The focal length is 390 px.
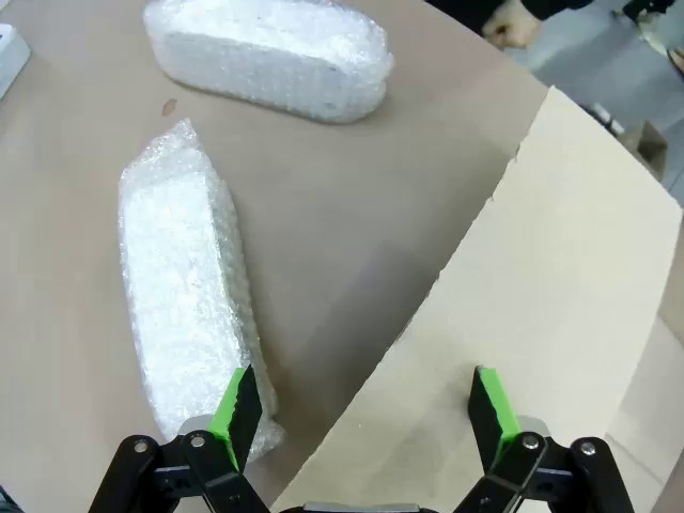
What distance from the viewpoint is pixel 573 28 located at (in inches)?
61.72

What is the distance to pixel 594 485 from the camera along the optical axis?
67mm

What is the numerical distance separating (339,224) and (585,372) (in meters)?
0.18

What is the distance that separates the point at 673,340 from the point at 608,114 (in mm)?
1693

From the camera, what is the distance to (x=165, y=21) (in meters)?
0.20

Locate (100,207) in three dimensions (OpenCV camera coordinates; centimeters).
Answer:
(-18.0, -4.2, 24.8)

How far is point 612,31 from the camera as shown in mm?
1623

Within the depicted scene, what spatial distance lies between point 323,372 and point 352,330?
33mm

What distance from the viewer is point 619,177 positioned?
15.9 centimetres

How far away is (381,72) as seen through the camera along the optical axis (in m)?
0.22

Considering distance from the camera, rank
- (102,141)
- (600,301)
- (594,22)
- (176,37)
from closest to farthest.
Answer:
(600,301) < (176,37) < (102,141) < (594,22)

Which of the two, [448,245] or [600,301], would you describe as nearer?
[600,301]

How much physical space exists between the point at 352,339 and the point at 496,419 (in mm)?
154

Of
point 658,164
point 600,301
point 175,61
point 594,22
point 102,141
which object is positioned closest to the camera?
point 600,301

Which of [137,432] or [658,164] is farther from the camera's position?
[658,164]

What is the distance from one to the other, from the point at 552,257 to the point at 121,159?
289mm

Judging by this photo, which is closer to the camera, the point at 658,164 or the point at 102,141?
the point at 102,141

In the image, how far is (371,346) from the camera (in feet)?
0.82

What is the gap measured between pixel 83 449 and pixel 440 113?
1.239ft

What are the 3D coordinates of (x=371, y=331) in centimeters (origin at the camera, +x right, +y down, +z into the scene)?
(1.9, 4.4, 25.2)

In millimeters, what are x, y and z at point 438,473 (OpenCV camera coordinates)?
(35, 75, 122)

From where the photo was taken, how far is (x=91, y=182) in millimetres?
250

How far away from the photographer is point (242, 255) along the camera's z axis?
240 millimetres
